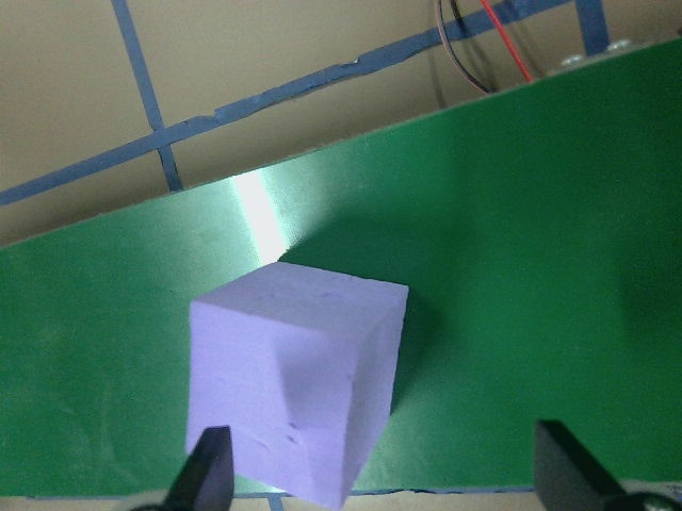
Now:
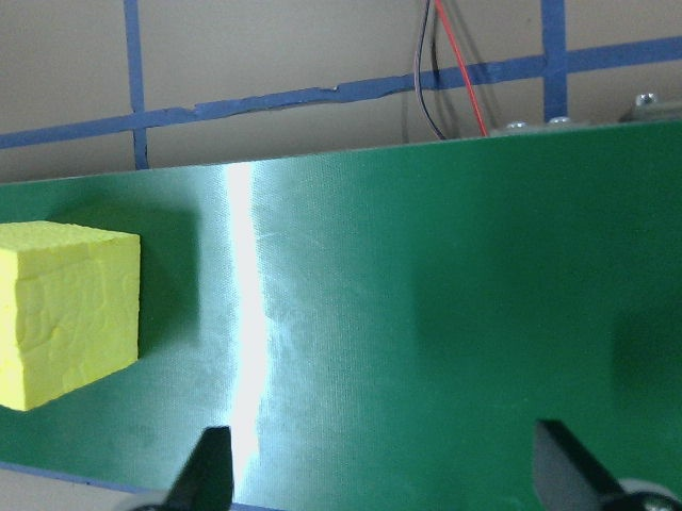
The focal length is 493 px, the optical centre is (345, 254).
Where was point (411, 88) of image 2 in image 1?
[437, 44]
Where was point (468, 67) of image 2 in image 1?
[494, 7]
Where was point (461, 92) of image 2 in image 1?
[491, 36]
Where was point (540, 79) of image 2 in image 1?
[572, 4]
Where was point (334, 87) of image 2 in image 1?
[354, 60]
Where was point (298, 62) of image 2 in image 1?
[312, 42]
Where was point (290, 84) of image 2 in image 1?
[308, 67]
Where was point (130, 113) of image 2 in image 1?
[151, 132]
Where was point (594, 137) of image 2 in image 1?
[665, 58]
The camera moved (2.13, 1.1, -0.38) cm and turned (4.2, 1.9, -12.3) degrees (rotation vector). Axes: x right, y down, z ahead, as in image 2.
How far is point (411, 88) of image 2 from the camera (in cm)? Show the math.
In image 1: (437, 44)
Lens distortion: small
Without the rotation = (437, 44) rotated by (-4.2, -1.9, 12.3) degrees = (455, 108)
Disparity in x = 455 − 411 = 44 px
Pixels from centre = 455 − 345 = 110 px
Depth = (focal length × move right − pixels from centre × move ahead) ÷ disparity = (493 × 2.13 − 110 × (-0.38)) ÷ 44 = (1050.09 − (-41.8)) ÷ 44 = 1091.89 ÷ 44 = 24.8 cm
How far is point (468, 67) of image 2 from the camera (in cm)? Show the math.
In image 1: (494, 7)
Lens distortion: small
Without the rotation = (494, 7) rotated by (-4.2, -1.9, 12.3) degrees = (515, 86)
Disparity in x = 515 − 468 = 47 px
Pixels from centre = 515 − 345 = 170 px
Depth = (focal length × move right − pixels from centre × move ahead) ÷ disparity = (493 × 2.13 − 170 × (-0.38)) ÷ 47 = (1050.09 − (-64.6)) ÷ 47 = 1114.69 ÷ 47 = 23.7 cm
